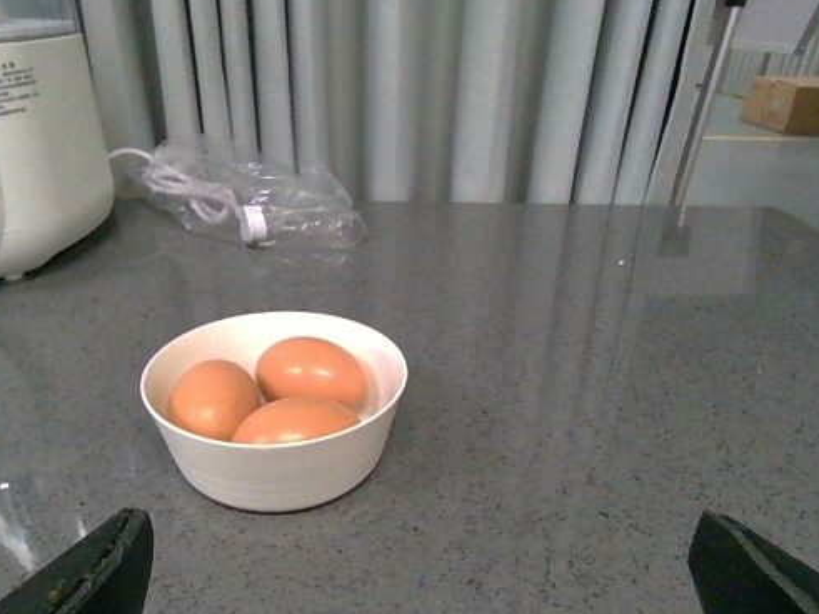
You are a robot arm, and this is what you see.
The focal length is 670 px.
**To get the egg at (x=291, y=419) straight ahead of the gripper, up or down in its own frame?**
down

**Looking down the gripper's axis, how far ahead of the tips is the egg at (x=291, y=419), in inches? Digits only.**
6.0

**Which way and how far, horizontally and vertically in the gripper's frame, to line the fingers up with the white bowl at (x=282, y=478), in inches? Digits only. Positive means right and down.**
-1.5, 3.7

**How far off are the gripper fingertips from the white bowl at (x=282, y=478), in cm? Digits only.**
16.8

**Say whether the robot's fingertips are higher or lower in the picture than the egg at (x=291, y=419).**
lower

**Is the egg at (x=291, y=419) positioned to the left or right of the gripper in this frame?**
left

